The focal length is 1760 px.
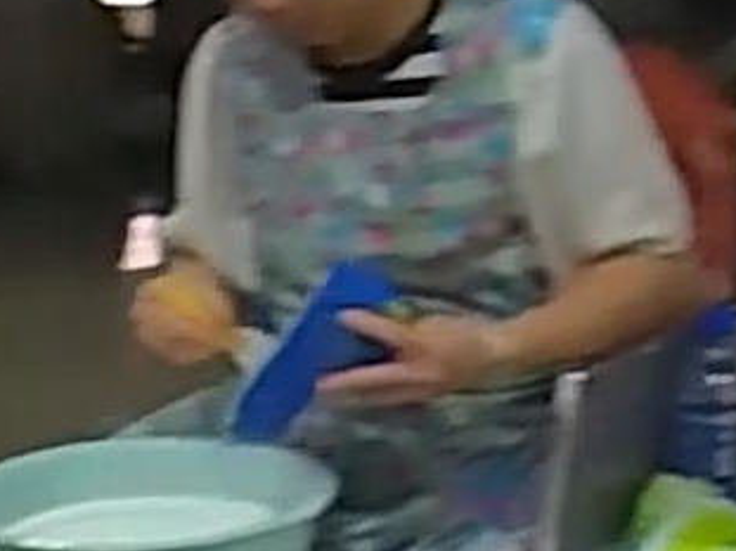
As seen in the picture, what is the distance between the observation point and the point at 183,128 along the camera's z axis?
68.98 inches

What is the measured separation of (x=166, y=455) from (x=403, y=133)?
0.365m

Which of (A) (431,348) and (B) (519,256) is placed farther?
(B) (519,256)

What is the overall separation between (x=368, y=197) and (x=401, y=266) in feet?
0.229

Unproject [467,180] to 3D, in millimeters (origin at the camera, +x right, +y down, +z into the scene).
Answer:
(90, -86, 1592)

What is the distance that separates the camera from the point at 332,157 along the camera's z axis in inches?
64.11

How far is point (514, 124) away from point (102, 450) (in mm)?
478

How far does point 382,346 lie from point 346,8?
0.307 m

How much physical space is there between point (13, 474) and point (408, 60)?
50.7 centimetres

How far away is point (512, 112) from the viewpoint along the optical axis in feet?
5.042

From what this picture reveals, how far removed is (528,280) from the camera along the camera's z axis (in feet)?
5.392

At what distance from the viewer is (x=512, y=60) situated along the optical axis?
5.024 ft

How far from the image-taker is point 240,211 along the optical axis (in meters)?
1.690

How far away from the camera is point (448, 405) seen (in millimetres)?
1638

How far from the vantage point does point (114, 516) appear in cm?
158.2

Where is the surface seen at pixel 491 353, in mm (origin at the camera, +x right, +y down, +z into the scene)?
(107, 68, 1523)

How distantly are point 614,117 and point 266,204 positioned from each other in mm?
337

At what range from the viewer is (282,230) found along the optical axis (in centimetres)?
166.3

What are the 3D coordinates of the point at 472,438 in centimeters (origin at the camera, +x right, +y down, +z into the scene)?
(9.7, 15.3, 164.0)

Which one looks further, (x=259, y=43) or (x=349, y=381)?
(x=259, y=43)

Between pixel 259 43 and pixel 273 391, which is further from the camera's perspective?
pixel 259 43
